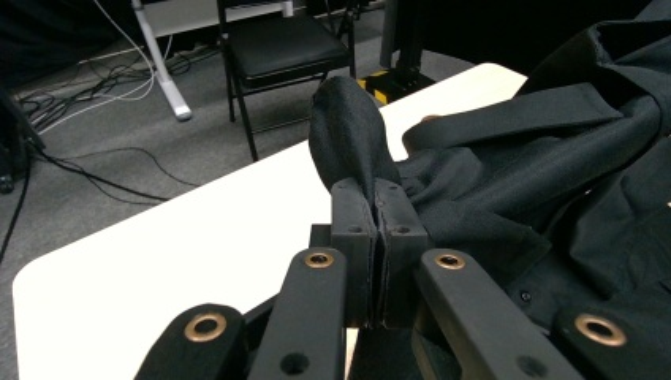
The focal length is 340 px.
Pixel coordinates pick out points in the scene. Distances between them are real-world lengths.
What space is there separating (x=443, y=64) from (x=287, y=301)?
218.2 cm

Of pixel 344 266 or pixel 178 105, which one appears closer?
pixel 344 266

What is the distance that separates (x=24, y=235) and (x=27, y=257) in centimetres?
10.9

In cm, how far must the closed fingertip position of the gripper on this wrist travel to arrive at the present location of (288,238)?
27.8

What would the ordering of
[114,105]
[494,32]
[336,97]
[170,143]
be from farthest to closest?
[114,105] → [170,143] → [494,32] → [336,97]

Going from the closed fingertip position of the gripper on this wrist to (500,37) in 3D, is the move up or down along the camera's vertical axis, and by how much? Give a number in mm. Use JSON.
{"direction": "up", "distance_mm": 556}

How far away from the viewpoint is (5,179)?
49.16 inches

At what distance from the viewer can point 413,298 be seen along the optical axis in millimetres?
79

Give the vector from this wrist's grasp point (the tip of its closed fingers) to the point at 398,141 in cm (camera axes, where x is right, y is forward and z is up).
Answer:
(8.2, 38.8, 7.8)

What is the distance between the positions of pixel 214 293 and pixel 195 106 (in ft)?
5.048

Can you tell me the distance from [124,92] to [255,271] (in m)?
1.817

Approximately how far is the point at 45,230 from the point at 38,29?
102.8 cm

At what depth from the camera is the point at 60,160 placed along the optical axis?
54.84 inches

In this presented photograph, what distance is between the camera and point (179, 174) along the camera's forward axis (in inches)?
52.78

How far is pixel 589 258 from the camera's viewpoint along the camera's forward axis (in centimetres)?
33.4

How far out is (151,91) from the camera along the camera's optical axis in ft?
5.804

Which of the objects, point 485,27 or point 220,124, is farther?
point 220,124

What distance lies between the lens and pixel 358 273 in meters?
0.082

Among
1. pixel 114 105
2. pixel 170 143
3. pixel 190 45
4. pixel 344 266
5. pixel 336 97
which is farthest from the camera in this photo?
pixel 190 45

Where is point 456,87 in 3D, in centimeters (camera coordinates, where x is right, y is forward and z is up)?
(21.5, 61.0, 18.2)

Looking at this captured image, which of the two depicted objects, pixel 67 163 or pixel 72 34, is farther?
pixel 72 34

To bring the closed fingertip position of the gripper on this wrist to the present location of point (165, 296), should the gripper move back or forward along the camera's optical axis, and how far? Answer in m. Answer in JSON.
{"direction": "forward", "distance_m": 0.219}

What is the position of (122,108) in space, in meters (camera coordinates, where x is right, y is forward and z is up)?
(-1.035, 1.659, 0.398)

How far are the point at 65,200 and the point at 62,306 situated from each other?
117.3 centimetres

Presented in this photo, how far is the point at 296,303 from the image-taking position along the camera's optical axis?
61 mm

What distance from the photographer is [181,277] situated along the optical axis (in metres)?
0.347

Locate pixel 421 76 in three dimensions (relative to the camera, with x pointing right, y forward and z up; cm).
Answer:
(44.3, 176.0, 58.3)
